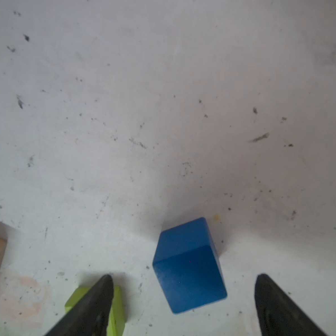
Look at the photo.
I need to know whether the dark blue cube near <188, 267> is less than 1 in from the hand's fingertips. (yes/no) yes
